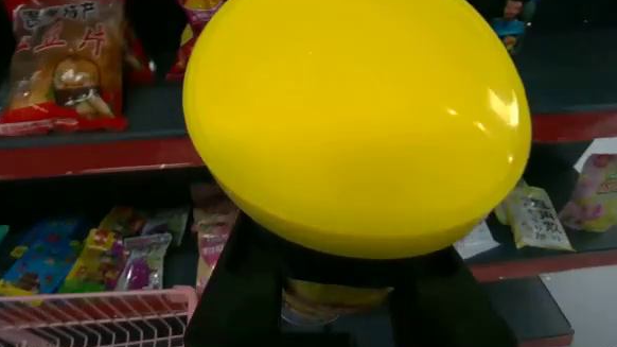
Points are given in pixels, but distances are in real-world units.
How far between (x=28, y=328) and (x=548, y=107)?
2.874 ft

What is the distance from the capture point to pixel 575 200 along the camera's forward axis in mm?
839

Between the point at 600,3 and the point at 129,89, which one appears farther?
the point at 600,3

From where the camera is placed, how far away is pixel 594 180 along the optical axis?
801mm

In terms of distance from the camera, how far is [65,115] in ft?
1.513

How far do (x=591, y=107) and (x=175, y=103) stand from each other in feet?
1.972

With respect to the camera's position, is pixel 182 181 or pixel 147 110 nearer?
pixel 147 110

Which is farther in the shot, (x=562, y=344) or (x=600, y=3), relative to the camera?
(x=562, y=344)

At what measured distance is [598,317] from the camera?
4.074 feet

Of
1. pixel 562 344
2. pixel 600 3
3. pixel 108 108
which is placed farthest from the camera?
pixel 562 344

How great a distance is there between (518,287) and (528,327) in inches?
5.60

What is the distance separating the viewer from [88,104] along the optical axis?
45.9cm

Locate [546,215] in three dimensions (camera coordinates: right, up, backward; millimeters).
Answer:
(601, -107, -873)

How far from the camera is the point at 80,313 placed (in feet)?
1.721

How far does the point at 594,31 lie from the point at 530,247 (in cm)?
48.9

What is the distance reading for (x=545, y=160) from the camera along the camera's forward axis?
3.284 feet

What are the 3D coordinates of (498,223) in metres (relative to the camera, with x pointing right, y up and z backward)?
(0.480, -0.126, -0.872)

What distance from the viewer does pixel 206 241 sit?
0.776 metres

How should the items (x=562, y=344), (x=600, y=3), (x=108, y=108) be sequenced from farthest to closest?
1. (x=562, y=344)
2. (x=600, y=3)
3. (x=108, y=108)

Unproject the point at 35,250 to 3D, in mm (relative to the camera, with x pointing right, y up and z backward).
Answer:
(-623, -176, -770)

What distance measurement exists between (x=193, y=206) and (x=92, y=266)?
259mm

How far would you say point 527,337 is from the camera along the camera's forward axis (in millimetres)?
1036

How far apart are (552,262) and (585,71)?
459 mm
